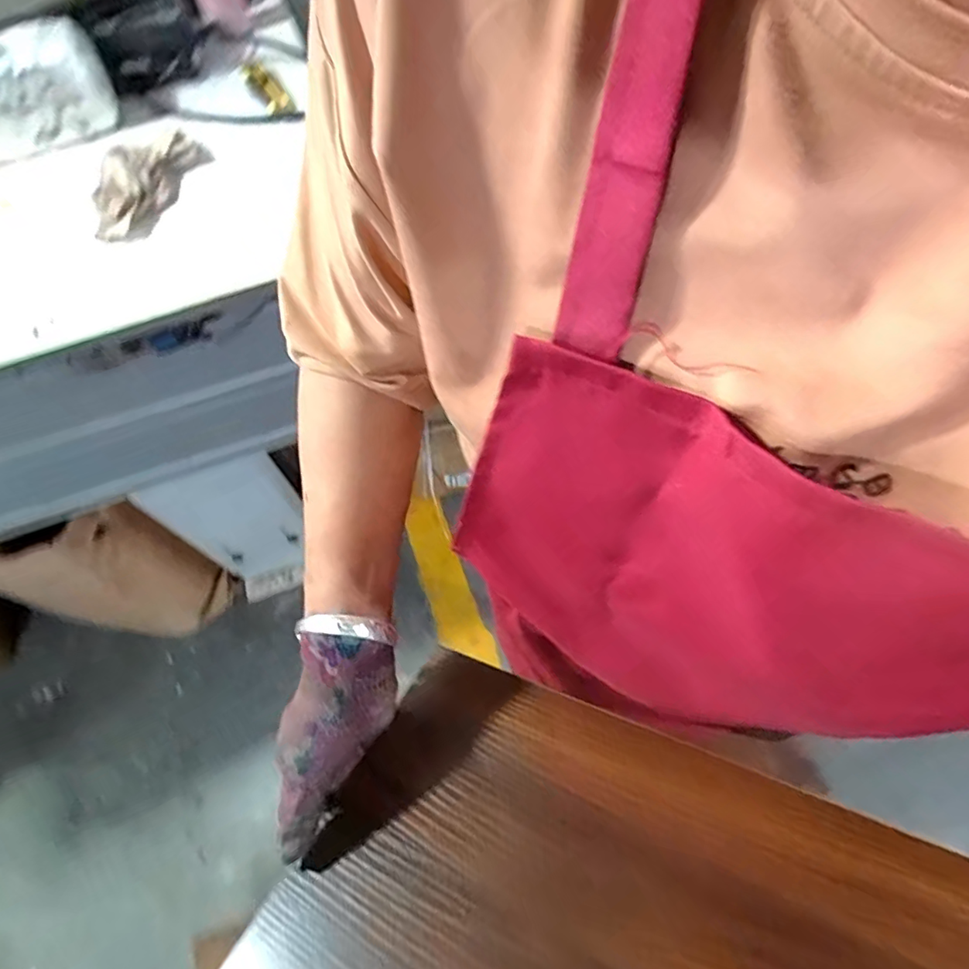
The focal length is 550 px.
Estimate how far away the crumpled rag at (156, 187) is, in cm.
70.2
